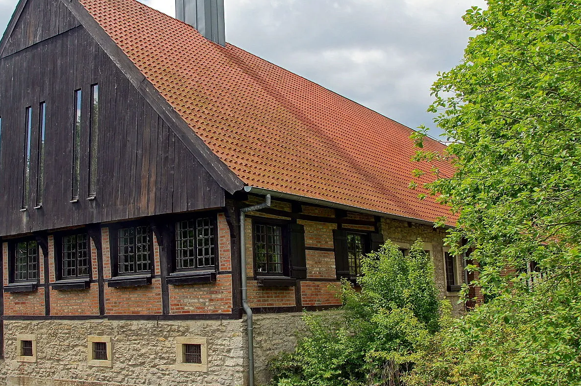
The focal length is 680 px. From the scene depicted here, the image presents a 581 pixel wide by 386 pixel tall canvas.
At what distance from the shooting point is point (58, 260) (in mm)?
12923

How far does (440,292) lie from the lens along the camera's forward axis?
16.3 meters

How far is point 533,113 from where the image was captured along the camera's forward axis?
16.6 ft

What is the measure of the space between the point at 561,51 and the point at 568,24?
0.52 meters

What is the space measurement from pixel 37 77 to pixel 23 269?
3993mm

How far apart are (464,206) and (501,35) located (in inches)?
108

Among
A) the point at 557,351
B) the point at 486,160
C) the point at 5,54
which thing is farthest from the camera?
the point at 5,54

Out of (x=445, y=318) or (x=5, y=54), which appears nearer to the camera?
(x=445, y=318)

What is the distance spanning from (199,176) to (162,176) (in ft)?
2.79

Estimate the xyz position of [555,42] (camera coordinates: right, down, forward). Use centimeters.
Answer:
(187, -107, 510)

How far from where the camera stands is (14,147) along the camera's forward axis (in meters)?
13.8

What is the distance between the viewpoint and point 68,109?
12778mm

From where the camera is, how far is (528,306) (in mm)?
4705

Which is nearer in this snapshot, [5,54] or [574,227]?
[574,227]

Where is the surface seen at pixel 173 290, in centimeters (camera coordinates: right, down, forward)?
(-189, 157, 1088)

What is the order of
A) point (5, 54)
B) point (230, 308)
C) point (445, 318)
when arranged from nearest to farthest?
point (445, 318) < point (230, 308) < point (5, 54)

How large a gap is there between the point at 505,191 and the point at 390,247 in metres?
4.73

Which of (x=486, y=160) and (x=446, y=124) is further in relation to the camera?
(x=446, y=124)

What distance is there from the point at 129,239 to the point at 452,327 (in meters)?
7.20

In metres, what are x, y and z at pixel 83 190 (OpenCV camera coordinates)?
(-3.78, -0.04, 12.17)

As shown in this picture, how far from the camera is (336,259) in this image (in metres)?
12.5

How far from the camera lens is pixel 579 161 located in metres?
4.54

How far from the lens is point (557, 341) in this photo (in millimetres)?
4398
